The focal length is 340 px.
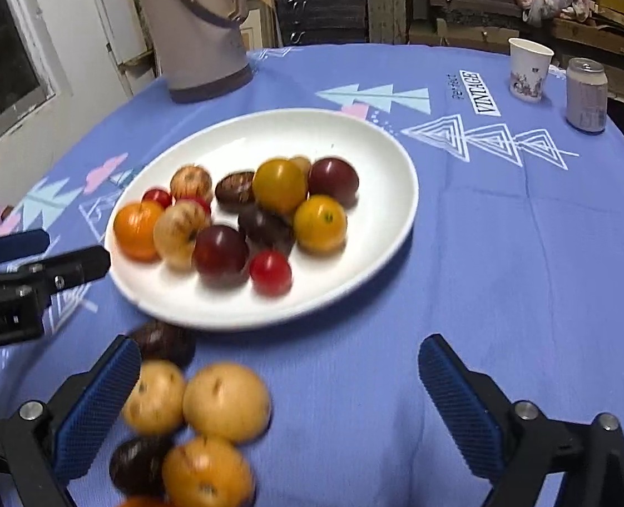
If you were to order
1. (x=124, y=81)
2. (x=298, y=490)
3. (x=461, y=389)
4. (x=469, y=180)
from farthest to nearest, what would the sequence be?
(x=124, y=81)
(x=469, y=180)
(x=298, y=490)
(x=461, y=389)

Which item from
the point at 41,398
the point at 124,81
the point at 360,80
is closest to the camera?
the point at 41,398

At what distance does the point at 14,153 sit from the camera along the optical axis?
2.967ft

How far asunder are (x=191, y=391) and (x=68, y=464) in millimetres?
104

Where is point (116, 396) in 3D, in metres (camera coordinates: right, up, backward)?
(-0.058, -0.044, -0.085)

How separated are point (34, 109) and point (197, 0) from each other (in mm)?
1197

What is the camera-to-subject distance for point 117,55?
1228mm

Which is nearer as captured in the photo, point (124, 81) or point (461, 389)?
point (461, 389)

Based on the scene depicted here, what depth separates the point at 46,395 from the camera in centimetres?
18.4

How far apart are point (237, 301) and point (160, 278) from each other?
6.9cm

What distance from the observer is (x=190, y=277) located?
0.793 ft

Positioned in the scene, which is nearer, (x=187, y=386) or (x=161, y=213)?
(x=187, y=386)

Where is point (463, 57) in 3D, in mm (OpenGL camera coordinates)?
(301, 369, -530)

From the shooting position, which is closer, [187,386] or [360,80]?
[187,386]

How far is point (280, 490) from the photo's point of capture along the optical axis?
146 mm

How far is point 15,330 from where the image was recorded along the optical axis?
90mm

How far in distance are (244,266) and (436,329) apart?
131 mm

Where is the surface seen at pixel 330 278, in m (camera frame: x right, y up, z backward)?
(0.012, -0.016, -0.225)

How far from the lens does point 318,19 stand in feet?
3.98

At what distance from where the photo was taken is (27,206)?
0.36 m

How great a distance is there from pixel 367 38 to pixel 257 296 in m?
1.42

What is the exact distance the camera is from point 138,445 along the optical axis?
13.2 cm

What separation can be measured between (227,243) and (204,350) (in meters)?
0.07
